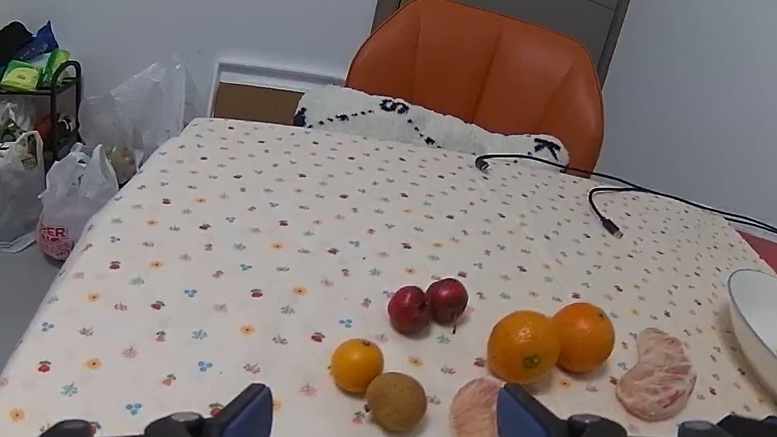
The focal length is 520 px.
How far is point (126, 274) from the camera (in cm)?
27.1
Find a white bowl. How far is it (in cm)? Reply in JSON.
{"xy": [771, 310], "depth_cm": 38.7}
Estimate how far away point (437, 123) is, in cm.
84.9
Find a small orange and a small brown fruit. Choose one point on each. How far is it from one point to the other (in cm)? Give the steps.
Small orange: at (522, 350), depth ≈ 25.1 cm
Small brown fruit: at (395, 397), depth ≈ 21.7 cm
Gap across the image ≈ 6.6 cm
Depth gap = 25.1 - 21.7 = 3.4 cm
Straight-line distance = √(gap across the image² + depth gap²) = √(6.6² + 3.4²) = 7.4 cm
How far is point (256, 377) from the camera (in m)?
0.23
